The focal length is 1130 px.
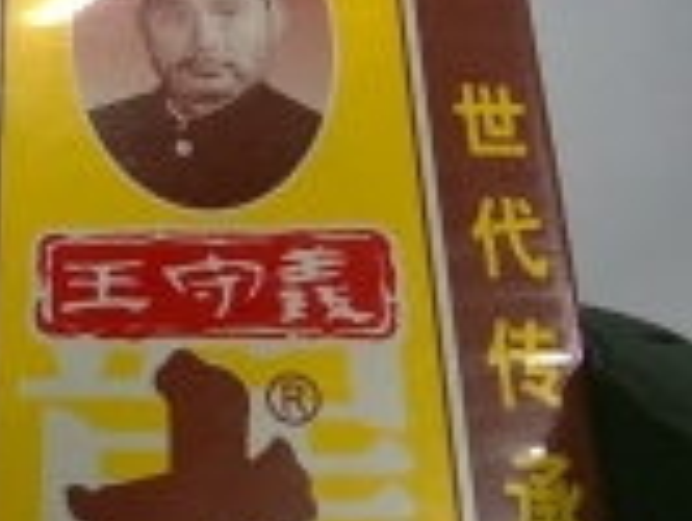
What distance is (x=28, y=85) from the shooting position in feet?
0.282

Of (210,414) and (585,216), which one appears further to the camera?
(585,216)

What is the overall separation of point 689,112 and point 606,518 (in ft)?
0.466

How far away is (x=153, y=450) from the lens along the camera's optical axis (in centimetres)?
7.6

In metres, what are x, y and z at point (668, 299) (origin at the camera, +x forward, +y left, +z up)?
(0.187, -0.048, -0.006)

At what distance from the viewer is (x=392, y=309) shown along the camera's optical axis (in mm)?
84

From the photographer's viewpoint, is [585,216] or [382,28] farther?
[585,216]

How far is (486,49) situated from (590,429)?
0.031 metres

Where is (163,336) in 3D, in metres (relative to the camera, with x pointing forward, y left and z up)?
(0.080, 0.013, -0.005)

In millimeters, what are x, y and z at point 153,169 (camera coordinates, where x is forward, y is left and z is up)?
(85, 15, 7)

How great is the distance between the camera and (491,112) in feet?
0.304

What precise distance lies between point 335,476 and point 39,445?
0.066 ft

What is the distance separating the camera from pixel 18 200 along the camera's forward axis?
82 millimetres

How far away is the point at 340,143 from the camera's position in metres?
0.089

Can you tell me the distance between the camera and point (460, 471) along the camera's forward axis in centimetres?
8.0

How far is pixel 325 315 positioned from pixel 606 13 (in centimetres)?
15.3

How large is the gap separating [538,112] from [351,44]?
15 mm

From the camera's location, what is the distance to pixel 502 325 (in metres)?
0.085

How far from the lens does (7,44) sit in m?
0.087

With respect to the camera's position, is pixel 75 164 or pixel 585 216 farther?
pixel 585 216
